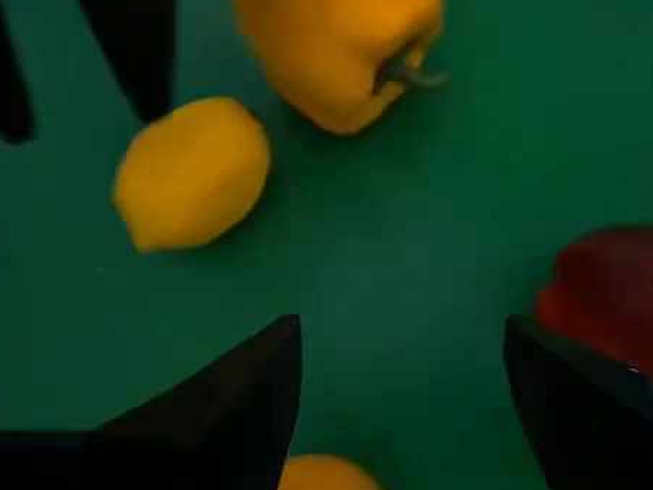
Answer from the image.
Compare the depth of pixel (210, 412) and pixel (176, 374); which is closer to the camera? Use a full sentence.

Of the two, pixel (210, 412) and pixel (176, 374), the one nearest the camera is pixel (210, 412).

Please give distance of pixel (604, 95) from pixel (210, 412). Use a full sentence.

The direct distance between pixel (604, 95) and pixel (210, 412) works out to 213 mm.

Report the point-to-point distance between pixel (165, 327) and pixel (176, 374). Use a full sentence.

A straight line from pixel (165, 327) to pixel (176, 374) would be 21 mm long.

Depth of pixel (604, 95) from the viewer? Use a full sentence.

From the lens, pixel (604, 95) is about 199 mm away.

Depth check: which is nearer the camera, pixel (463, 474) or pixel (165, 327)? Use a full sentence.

The nearer to the camera, of pixel (463, 474) and pixel (165, 327), is pixel (463, 474).

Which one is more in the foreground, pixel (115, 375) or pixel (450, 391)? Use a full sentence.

Between pixel (115, 375) and pixel (450, 391), the one closer to the camera is pixel (450, 391).

